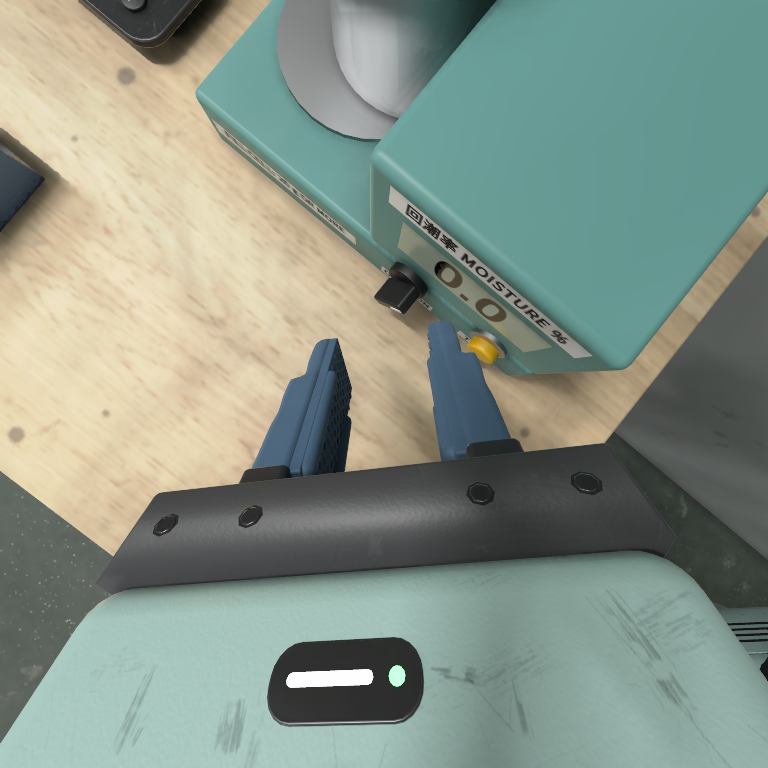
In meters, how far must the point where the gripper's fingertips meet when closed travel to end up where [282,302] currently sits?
0.153

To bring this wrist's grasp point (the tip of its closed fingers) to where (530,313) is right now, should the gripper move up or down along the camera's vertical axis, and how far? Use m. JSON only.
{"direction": "up", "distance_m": 0.022}

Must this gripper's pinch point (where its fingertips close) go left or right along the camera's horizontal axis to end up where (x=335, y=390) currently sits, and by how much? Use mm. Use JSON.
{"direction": "left", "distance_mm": 19}

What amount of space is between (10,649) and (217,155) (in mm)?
1766

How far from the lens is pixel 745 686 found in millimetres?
35

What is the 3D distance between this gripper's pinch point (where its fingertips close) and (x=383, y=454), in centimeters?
13.9

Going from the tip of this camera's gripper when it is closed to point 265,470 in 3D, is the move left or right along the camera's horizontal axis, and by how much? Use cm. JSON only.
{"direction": "left", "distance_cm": 3.2}

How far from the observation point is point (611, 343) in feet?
0.485

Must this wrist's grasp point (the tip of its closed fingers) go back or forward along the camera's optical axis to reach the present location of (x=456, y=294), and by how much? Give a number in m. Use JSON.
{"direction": "forward", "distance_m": 0.049}

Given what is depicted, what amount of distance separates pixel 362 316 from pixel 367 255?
46 millimetres

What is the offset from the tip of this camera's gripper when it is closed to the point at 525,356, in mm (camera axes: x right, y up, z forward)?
(87, 5, 59)

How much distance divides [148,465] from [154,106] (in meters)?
0.282

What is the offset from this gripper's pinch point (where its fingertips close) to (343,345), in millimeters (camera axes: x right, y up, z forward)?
(-34, 19, 119)

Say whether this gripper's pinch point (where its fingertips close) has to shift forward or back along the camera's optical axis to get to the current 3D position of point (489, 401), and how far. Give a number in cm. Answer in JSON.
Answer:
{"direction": "back", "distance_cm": 5.9}

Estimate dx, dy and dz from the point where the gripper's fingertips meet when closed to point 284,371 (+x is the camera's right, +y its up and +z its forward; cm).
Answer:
(-8.1, -0.2, 11.7)

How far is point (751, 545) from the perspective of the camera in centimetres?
123.2

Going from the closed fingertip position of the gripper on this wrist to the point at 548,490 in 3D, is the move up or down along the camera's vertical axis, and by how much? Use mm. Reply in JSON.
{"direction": "down", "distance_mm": 30}

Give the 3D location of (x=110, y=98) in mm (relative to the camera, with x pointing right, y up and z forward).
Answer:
(-213, 223, 263)

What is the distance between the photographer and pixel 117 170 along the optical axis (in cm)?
26.3

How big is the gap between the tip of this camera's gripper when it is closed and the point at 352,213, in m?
0.129
